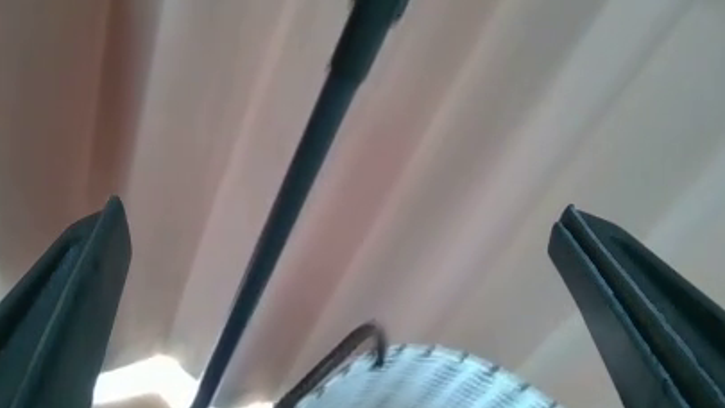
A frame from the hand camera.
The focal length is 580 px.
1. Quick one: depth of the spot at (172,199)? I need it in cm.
approx. 64.0 cm
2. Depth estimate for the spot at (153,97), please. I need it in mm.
approx. 567 mm
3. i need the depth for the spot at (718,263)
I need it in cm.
approx. 67.4 cm
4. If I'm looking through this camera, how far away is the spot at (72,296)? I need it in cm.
approx. 10.9 cm
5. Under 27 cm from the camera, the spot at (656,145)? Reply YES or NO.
NO
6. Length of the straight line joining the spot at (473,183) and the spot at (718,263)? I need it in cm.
approx. 29.3 cm
